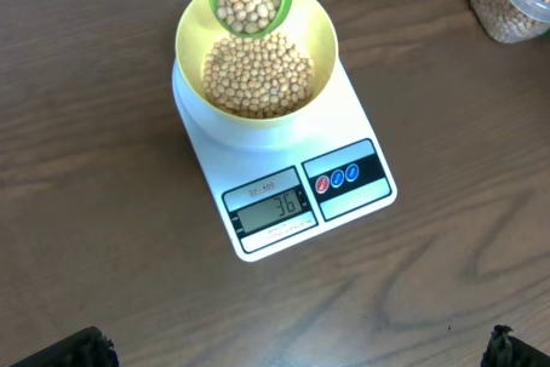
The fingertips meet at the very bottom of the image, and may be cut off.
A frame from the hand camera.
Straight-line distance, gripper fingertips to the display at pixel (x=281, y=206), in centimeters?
Approximately 24.2 centimeters.
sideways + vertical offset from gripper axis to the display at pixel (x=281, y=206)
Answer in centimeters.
Go 1.7 centimeters left and 6.5 centimeters down.
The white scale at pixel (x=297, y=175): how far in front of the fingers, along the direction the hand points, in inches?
Close to 9.7 inches.
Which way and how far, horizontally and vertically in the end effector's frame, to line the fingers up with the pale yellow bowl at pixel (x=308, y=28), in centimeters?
Shift 0.5 centimeters right and 7.1 centimeters up.
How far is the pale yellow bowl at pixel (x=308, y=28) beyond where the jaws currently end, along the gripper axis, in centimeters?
28.0 centimeters forward.
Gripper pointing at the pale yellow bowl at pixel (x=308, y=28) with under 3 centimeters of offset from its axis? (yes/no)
no
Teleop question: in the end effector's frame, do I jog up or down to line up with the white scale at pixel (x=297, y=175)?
Move down.
